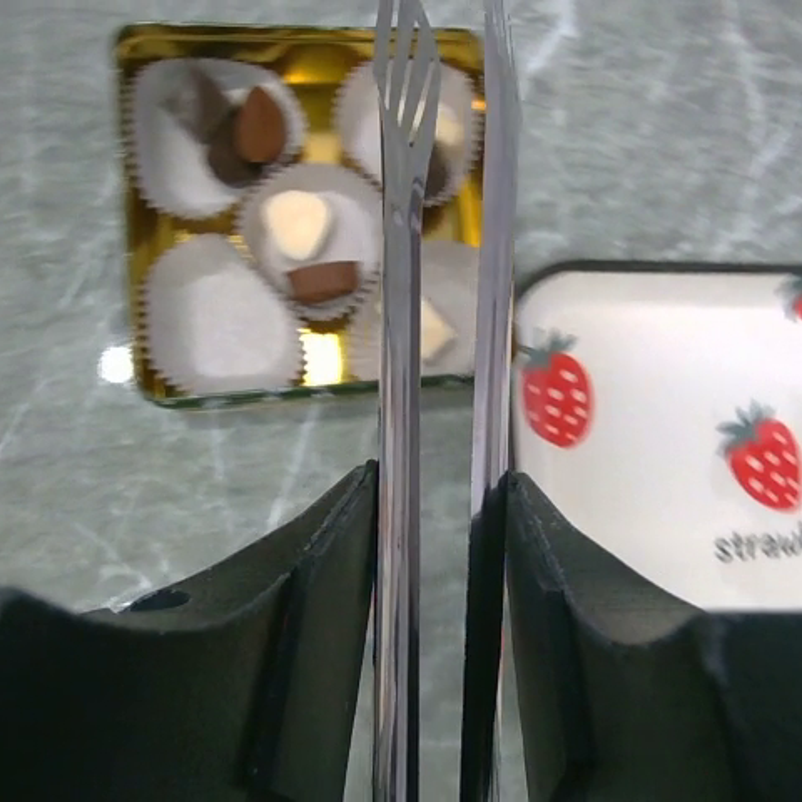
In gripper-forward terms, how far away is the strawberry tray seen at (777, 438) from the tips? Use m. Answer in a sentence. In the pointing direction, the distance still to close between the jaws and the strawberry tray seen at (777, 438) is 0.150 meters.
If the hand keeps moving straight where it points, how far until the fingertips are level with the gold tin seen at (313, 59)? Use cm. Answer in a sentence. Along the tool axis, the gold tin seen at (313, 59) sits beyond the tool tip by 25.9 centimeters.
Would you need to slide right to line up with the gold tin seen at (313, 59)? No.
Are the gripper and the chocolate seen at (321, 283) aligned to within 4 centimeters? No.
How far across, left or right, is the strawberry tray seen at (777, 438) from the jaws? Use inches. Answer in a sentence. The left/right displacement of the strawberry tray seen at (777, 438) relative to the tool tip is 7.3 inches right.
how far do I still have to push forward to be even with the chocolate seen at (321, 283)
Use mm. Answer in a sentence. Moving straight along its axis, the tool tip reaches the level of the chocolate seen at (321, 283) after 163 millimeters.
